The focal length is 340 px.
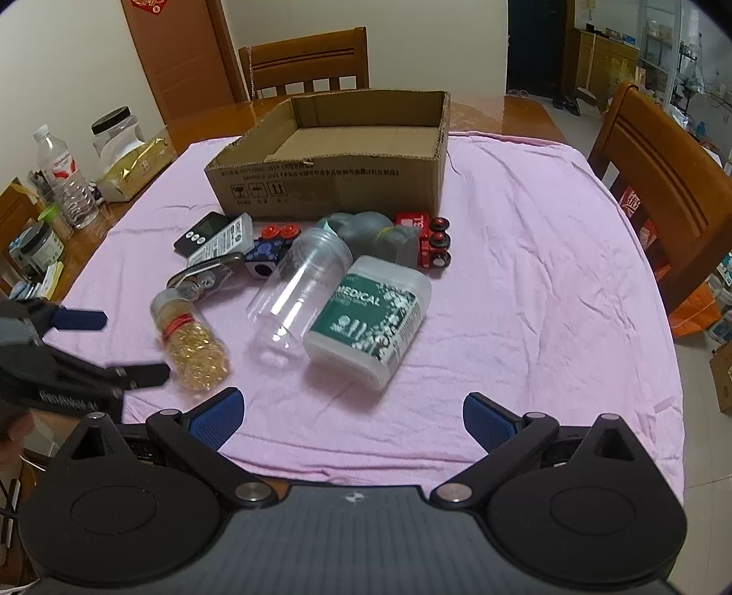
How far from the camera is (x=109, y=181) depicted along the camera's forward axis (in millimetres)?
465

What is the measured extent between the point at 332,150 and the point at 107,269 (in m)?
0.363

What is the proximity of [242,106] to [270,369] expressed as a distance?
2.453 feet

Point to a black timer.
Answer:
(201, 231)

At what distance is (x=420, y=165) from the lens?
0.280 meters

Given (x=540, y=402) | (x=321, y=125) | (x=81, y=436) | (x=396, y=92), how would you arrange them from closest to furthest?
(x=81, y=436) < (x=540, y=402) < (x=396, y=92) < (x=321, y=125)

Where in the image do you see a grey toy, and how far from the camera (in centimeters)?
[370,233], 27.6 centimeters

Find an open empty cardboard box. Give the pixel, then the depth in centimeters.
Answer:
[338, 182], 31.6 centimeters

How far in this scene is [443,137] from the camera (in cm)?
30.4

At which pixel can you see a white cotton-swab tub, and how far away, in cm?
(370, 320), 22.7 cm

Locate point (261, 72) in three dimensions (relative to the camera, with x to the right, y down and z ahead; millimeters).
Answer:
(-293, -749, 826)

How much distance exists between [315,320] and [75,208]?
57.7 cm

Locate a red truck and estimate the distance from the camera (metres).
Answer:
(430, 242), 0.290 metres

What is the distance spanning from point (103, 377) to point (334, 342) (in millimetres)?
149

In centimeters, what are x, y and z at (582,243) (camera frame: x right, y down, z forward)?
(23.9, -7.5, 29.6)

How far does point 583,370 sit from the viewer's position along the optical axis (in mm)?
223

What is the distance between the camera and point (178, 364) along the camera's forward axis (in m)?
0.240

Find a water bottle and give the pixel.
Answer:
(63,179)

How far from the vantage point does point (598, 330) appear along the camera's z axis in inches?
9.40

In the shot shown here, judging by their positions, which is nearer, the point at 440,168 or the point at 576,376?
the point at 576,376

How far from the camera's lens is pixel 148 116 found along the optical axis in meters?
1.258

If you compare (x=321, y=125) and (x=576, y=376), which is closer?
(x=576, y=376)

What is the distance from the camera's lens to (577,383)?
0.715 feet
